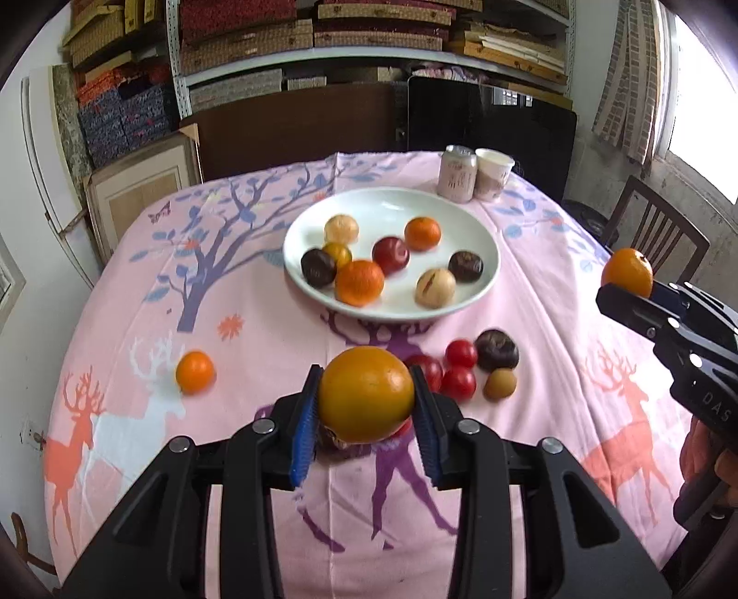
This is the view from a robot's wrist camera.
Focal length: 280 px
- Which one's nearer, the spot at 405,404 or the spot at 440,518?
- The spot at 405,404, it seems.
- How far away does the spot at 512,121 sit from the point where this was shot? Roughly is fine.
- I'd estimate 38 inches.
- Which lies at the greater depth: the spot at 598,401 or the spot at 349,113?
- The spot at 349,113 is further away.
